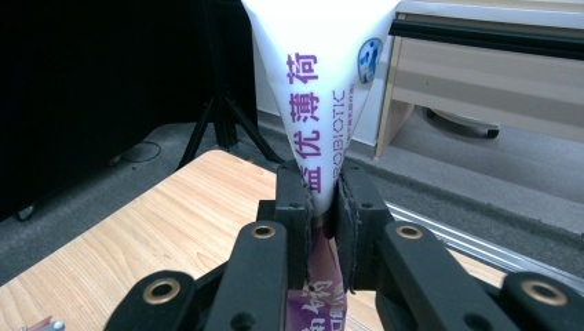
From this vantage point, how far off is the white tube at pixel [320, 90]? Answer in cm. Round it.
7 cm
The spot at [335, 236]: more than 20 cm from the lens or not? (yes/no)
no
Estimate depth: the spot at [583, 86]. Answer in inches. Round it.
37 in
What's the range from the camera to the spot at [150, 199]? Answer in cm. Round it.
47 cm
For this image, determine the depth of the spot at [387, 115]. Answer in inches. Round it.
54 in
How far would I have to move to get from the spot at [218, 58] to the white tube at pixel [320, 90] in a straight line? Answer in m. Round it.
1.36 m
